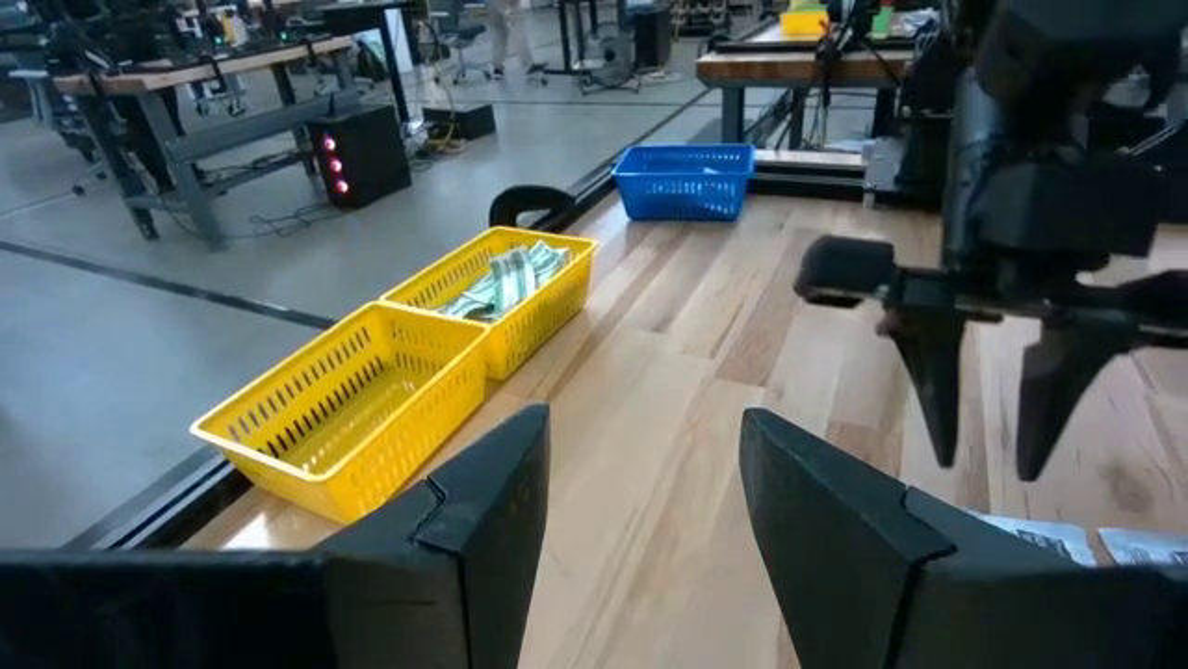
From the yellow bin at column 340, row 420, is the blue bin at column 682, row 179 down or up in the frame?
Options: down | up
up
If the blue bin at column 682, row 179 stays put, which way does the yellow bin at column 340, row 420 go to reach it, right or left?
Options: left | right
right
Depth relative to the camera, the blue bin at column 682, row 179 vs the yellow bin at column 340, row 420: closer or farther?
Options: farther | closer
farther
